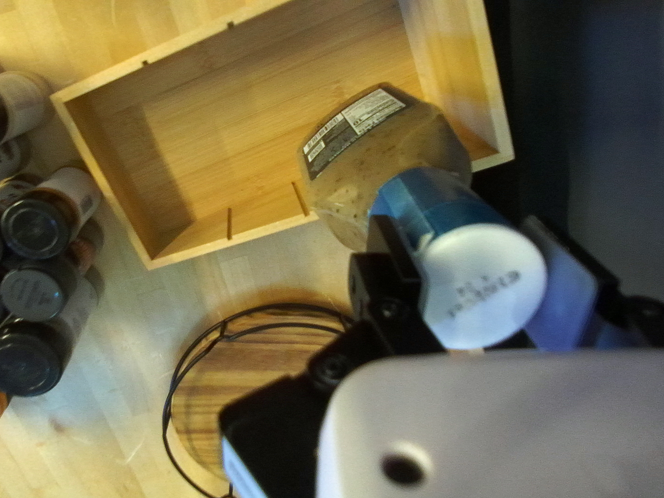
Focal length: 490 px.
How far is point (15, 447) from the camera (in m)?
0.526
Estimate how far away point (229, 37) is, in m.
0.378
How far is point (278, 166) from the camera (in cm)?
42.0
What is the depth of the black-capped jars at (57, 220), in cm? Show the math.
Real size ≈ 4.2 cm
Edges: (32, 190), (72, 238)
Size in the image = sqrt((72 - 32)^2 + (238 - 190)^2) = 62 px
Depth = focal length * real size / size in the image = 490 * 4.2 / 62 = 33.2 cm
